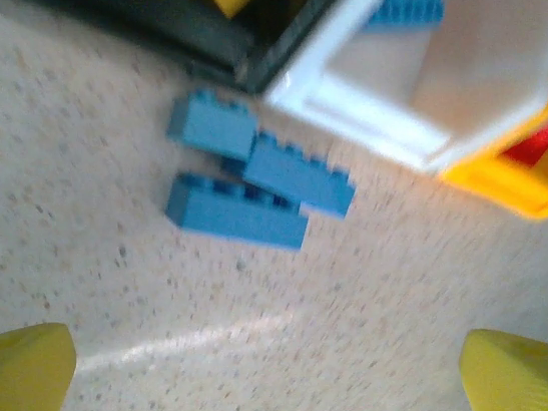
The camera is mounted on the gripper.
Out of point (x=506, y=65) and point (x=2, y=400), closest to the camera is point (x=2, y=400).
Taking depth into account, point (x=264, y=407) and point (x=543, y=140) are 25.0cm apart.
The nearer to the camera, of point (x=409, y=263) and point (x=205, y=17), is point (x=205, y=17).
The straight-line distance between point (x=409, y=263) and point (x=2, y=400) is 25.8cm.
Point (x=543, y=140) is at a depth of 26.0cm.
The camera sees point (x=264, y=407) at a depth of 24.6cm.
The distance between the lens and point (x=334, y=354) is 26.4cm.
